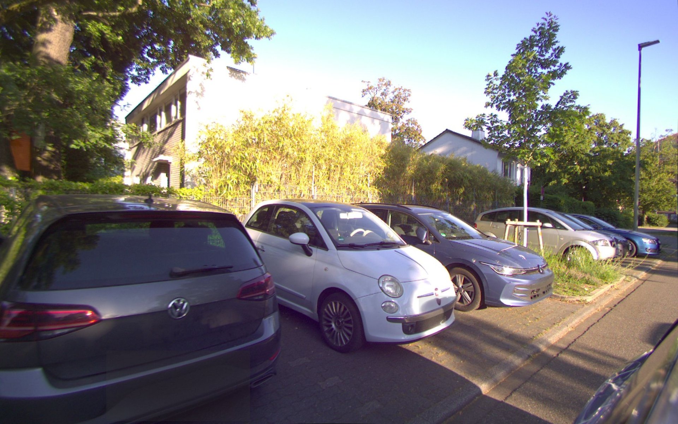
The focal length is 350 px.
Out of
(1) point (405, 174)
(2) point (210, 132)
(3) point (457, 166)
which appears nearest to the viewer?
(2) point (210, 132)

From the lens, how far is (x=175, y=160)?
358 inches

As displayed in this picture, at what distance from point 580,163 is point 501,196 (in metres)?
23.3

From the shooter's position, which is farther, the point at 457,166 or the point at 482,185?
the point at 482,185

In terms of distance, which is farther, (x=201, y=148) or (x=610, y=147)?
(x=610, y=147)

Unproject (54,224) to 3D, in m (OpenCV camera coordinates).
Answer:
(-1.47, 0.08, 1.84)

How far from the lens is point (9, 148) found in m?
8.57

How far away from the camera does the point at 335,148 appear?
10860 millimetres

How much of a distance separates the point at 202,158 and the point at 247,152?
135 centimetres

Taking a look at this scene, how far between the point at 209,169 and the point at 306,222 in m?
4.16

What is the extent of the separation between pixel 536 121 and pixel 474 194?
342 inches

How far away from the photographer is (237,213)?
2.69 m

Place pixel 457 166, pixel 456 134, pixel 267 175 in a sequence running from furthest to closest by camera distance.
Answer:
pixel 456 134, pixel 457 166, pixel 267 175

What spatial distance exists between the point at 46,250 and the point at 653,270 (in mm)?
12534

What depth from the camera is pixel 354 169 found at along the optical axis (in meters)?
11.5

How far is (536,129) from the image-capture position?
8522 millimetres

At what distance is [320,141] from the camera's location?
10.5 meters

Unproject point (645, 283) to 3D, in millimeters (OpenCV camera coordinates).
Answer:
(6671, 1553, 7515)

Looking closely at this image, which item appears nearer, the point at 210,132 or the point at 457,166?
the point at 210,132

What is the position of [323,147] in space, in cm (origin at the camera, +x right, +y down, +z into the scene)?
(-34, -181, 1080)

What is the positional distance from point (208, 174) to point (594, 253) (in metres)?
9.48

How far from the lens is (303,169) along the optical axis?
10.2 m

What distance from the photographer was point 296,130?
31.4 feet
